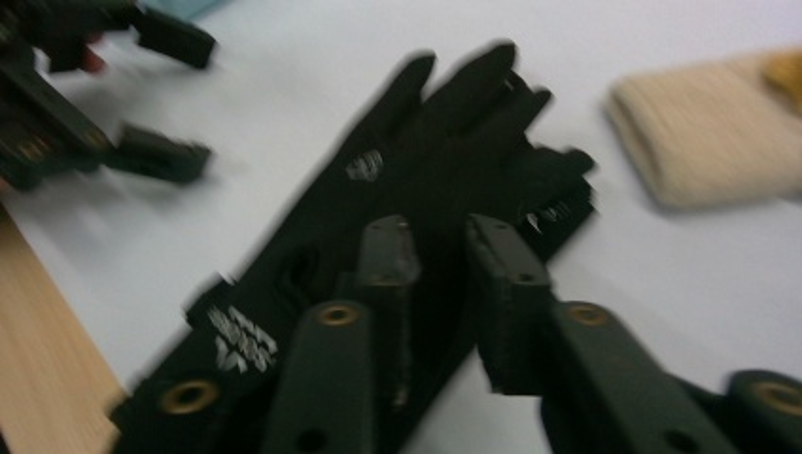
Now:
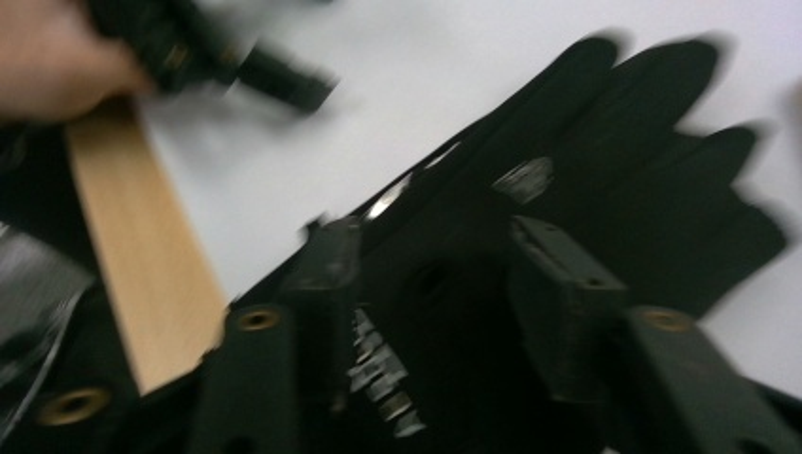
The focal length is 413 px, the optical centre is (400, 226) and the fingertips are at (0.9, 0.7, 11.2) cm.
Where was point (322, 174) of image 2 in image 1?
[212, 238]
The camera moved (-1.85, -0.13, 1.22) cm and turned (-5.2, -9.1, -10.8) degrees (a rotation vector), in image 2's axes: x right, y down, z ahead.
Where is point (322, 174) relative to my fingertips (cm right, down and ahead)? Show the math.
Same point in image 1: (212, 238)
Lens distortion: small
Without the rotation = (212, 238) rotated by (5.2, 9.1, 10.8) degrees = (290, 173)
Parallax in x = 290 − 322 = -32 px
Pixels from centre = 290 − 400 = -110 px
Depth = (focal length × move right − pixels from centre × move ahead) ÷ parallax = (413 × (-1.85) − (-110) × 1.22) ÷ (-32) = (-764.05 − (-134.2)) ÷ (-32) = -629.85 ÷ (-32) = 19.7 cm
Right of the camera = (x − centre x) × depth ÷ focal length = (322 − 400) × 19.7 ÷ 413 = -3.7 cm
Down from the camera = (y − centre y) × depth ÷ focal length = (174 − 226) × 19.7 ÷ 413 = -2.5 cm
From the fingertips = (right, down, depth) − fingertips = (-3.7, -2.5, 19.7) − (0.9, 0.7, 11.2) = (-4.6, -3.2, 8.5) cm
Between the fingers? no
